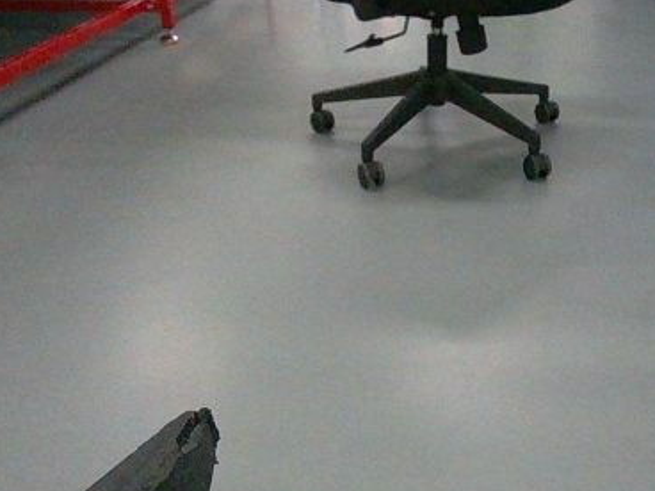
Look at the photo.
Question: What's the 3D distance the spot at (483, 178) to the spot at (541, 221)?
Answer: 24cm

Question: Would you say the spot at (540, 230) is behind the spot at (394, 116), depth-wise, from the camera's view?
Answer: no

Question: From the camera, how far is the spot at (422, 152)?
Answer: 175cm

Question: So how far away from us is the spot at (458, 219) in this picture?
Answer: 142cm

